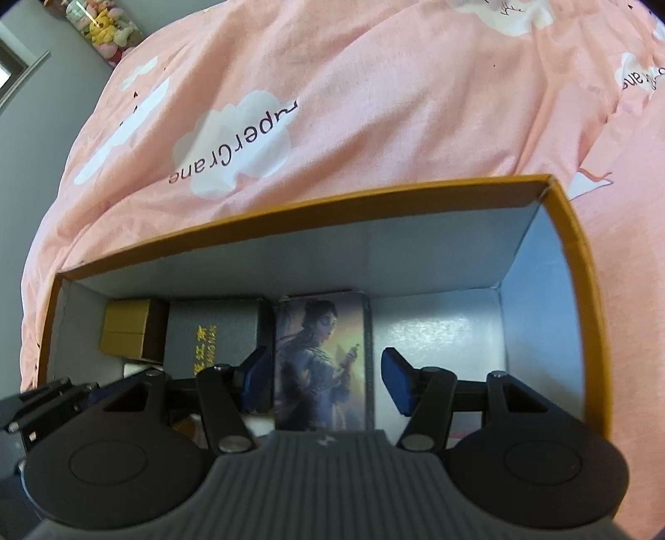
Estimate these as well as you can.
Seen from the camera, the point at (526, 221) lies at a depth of 10.3 centimeters.
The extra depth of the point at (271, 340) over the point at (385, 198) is 9.9 centimeters.
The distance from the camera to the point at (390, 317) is 19.4 centimeters.
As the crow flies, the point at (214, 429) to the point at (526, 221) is 12.7 centimeters.
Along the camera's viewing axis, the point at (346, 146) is 21.7 centimeters out.
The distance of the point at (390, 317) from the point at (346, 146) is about 12.8 centimeters.
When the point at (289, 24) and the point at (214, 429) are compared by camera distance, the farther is the point at (289, 24).
